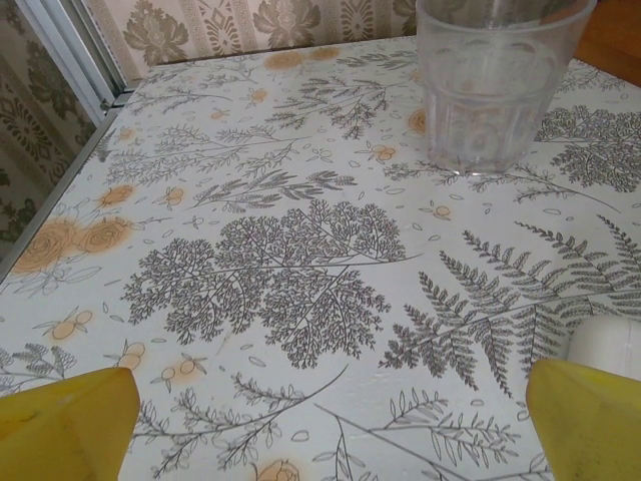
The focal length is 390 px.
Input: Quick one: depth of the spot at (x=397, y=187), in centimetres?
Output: approximately 24.4 centimetres
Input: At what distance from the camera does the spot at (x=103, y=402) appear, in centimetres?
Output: approximately 7.8 centimetres
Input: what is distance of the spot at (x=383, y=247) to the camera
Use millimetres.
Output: approximately 214 millimetres
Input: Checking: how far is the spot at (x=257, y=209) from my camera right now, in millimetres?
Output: approximately 247 millimetres
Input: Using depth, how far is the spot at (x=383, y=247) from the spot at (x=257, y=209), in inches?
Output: approximately 3.3 inches
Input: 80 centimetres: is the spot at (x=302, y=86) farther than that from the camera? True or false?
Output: false
